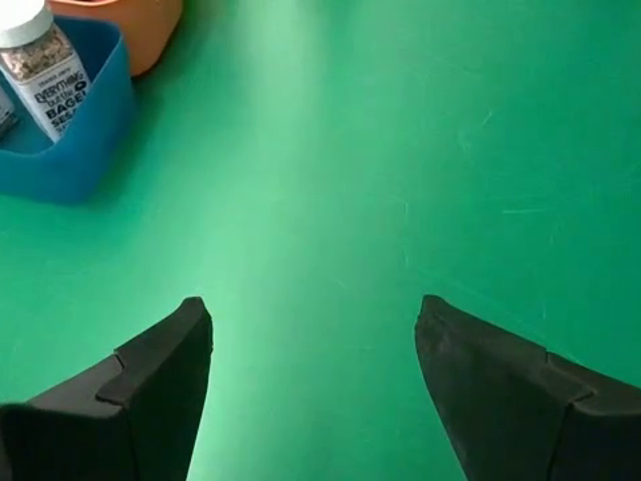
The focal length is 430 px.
The alignment correction needed for the blue bin seen at [2, 166] in the gripper's frame is 18.2 cm left and 0.9 cm up.
